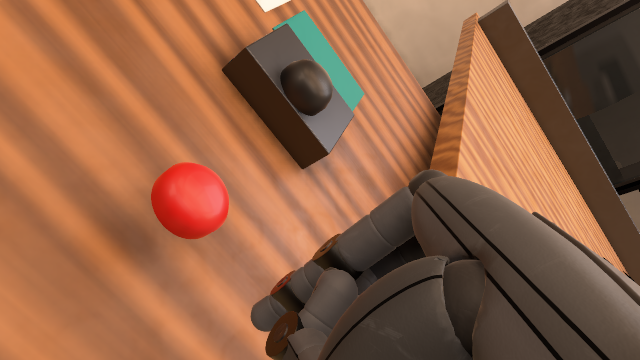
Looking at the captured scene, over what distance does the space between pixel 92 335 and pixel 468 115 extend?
26.33 inches

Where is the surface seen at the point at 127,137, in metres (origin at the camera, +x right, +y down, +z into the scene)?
(-0.139, -0.031, 0.295)

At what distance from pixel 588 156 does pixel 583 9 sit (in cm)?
109.3

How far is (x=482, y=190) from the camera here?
3.93 inches

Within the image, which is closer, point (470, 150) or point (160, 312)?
point (160, 312)

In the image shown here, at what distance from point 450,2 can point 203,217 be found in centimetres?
302.0

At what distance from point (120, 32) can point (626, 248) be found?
6.011 feet

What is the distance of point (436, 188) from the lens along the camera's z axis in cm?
10.7

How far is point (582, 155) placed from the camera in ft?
4.656

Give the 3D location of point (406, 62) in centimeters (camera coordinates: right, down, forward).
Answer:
(66.2, -89.9, 313.4)

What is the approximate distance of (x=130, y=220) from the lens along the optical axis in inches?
10.71

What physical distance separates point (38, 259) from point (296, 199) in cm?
22.7

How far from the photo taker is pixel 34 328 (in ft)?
0.691

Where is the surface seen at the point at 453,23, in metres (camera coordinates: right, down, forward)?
(0.939, -1.101, 2.884)

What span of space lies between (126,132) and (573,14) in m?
2.450

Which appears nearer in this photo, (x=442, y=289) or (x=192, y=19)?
(x=442, y=289)

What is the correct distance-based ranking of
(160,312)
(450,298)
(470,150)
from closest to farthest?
(450,298) → (160,312) → (470,150)

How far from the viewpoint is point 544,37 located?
210.7cm

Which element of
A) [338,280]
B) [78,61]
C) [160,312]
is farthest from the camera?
[78,61]

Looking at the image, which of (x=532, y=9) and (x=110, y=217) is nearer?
(x=110, y=217)

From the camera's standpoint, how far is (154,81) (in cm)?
33.5

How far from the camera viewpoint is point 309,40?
562 millimetres

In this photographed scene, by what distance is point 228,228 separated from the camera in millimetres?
330
